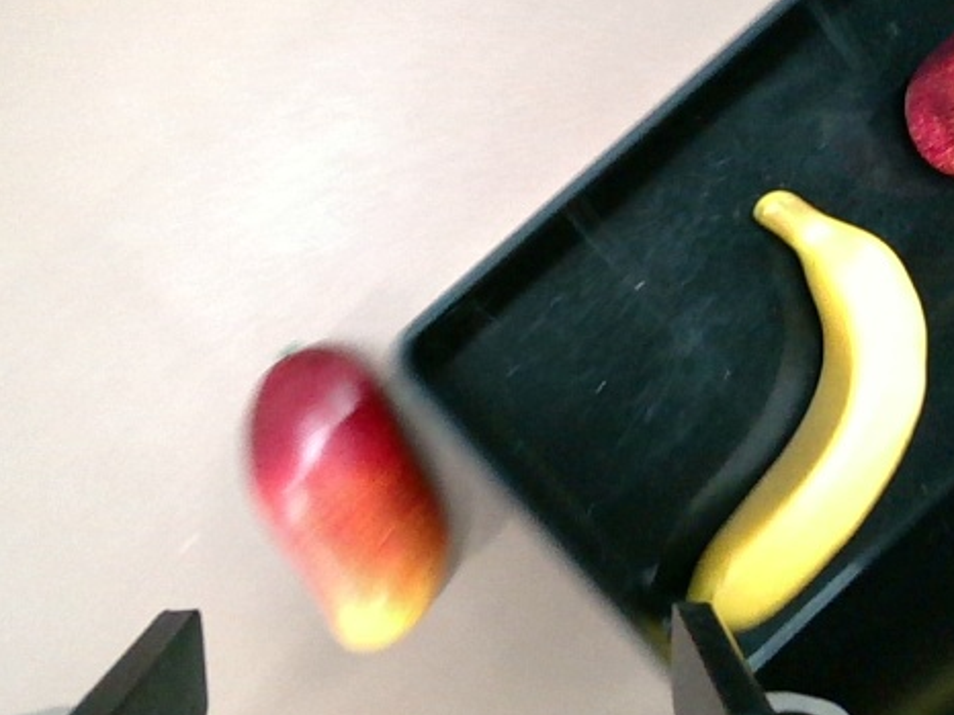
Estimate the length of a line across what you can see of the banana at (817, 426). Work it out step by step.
Real size ≈ 16.0 cm
Edges: (787, 603), (852, 226)
Size in pixels = √((852 - 787)² + (603 - 226)²) = 383 px
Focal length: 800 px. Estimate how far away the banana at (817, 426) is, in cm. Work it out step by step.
Distance = focal length × real size / size in pixels = 800 × 16.0 / 383 = 33.4 cm
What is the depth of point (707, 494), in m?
0.365
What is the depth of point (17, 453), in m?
0.332
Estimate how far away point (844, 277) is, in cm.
32.3
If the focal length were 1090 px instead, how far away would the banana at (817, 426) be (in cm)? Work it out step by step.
Distance = focal length × real size / size in pixels = 1090 × 16.0 / 383 = 45.5 cm
